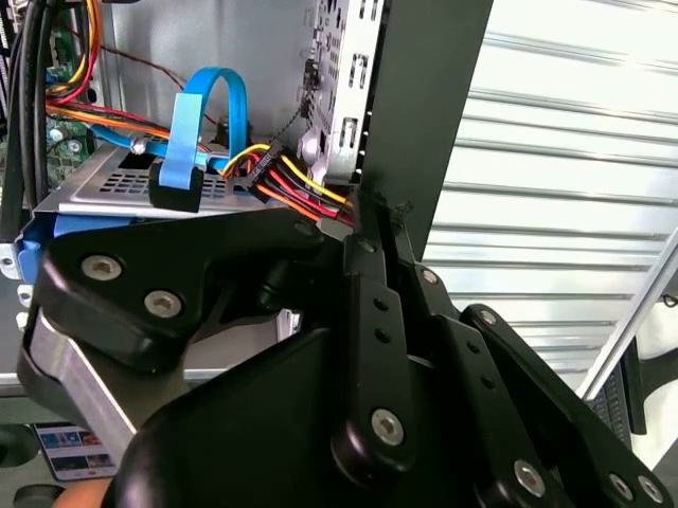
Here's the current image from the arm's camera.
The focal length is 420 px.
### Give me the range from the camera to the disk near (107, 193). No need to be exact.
193 mm

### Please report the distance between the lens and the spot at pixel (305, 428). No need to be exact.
66 mm

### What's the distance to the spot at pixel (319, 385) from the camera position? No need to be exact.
75 mm

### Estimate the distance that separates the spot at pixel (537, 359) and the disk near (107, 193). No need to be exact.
188 mm

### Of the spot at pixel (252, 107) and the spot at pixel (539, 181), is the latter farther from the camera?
yes

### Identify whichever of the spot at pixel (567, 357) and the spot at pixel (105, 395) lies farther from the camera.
the spot at pixel (567, 357)

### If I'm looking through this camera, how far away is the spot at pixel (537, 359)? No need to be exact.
109 mm

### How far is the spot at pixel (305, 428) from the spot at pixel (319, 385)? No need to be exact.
10 mm

